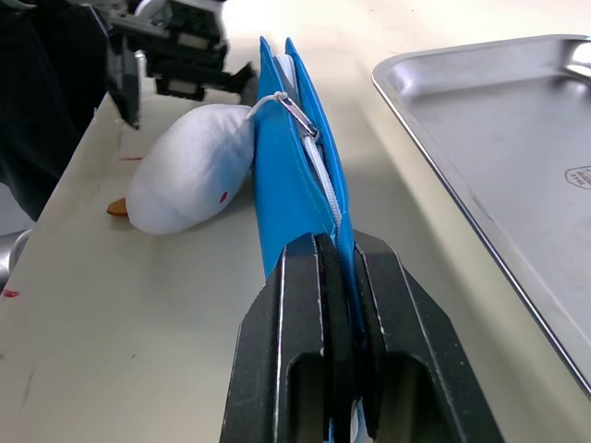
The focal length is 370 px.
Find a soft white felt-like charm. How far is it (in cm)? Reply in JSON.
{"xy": [191, 174], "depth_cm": 17.2}
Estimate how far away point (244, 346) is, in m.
0.062
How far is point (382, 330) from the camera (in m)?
0.061
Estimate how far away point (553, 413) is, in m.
0.124
